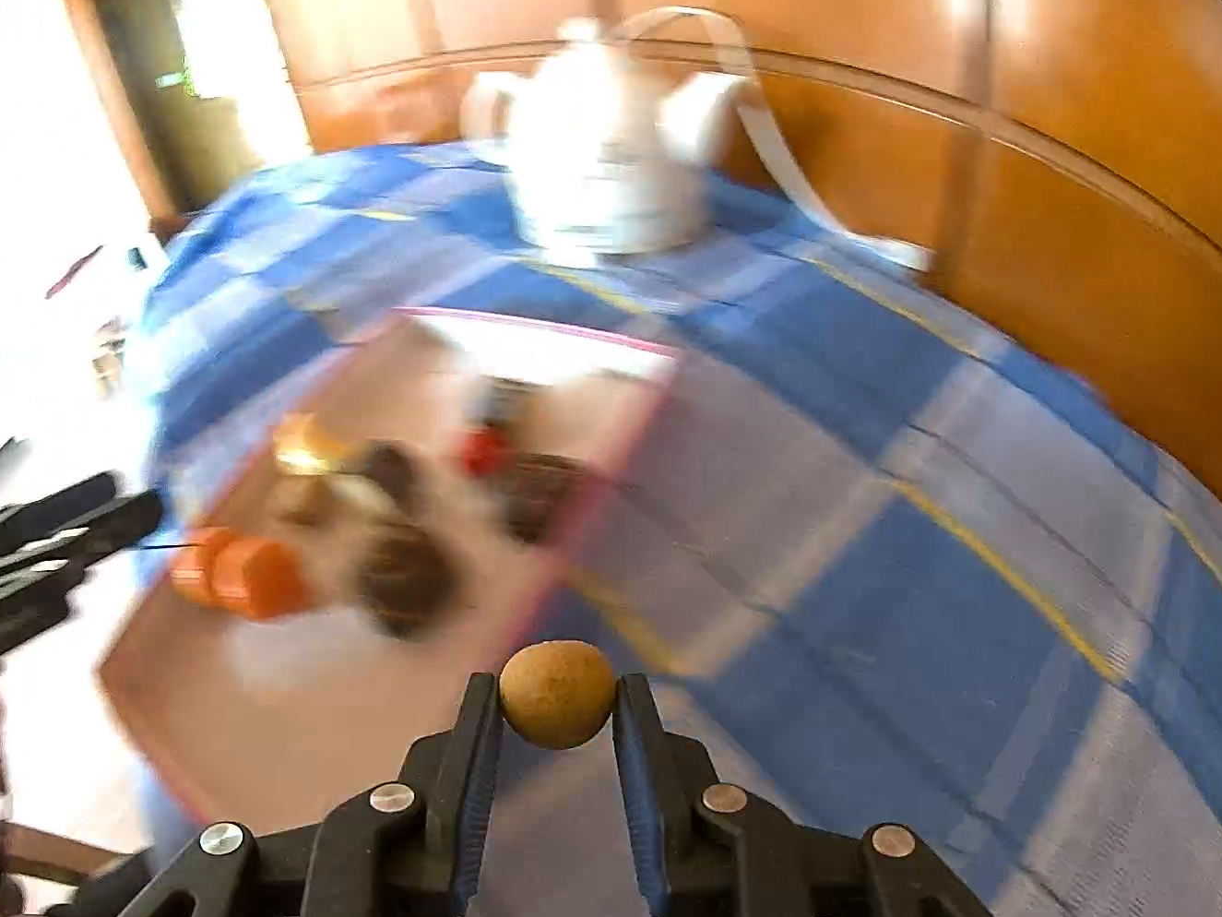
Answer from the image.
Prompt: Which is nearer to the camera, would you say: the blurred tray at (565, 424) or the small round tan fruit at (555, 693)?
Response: The nearer one is the small round tan fruit.

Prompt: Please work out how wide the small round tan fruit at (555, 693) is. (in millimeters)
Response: Approximately 24mm.

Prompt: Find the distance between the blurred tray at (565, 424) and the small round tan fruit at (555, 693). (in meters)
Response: They're about 0.209m apart.

